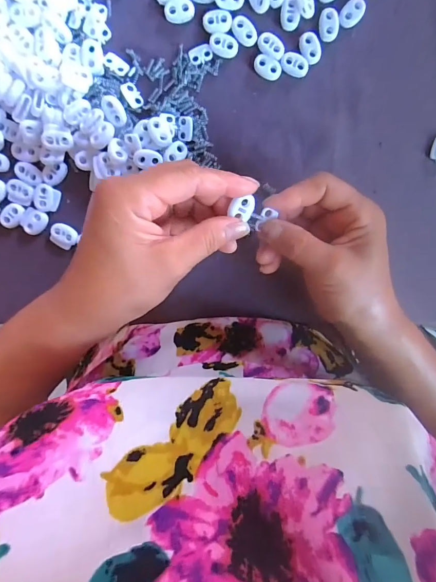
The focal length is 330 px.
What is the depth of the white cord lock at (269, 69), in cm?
26.7
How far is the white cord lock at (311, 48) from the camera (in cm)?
26.5
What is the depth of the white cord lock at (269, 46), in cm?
26.2
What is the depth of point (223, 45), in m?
0.261
